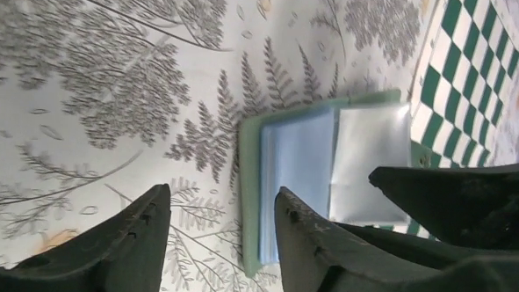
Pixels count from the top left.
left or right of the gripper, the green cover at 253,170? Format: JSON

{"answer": "right"}

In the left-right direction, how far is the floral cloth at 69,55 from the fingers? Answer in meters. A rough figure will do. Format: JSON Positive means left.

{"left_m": 0.06}

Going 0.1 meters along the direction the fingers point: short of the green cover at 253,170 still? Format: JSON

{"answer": false}

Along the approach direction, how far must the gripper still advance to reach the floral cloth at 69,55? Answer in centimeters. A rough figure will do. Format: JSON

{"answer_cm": 4}

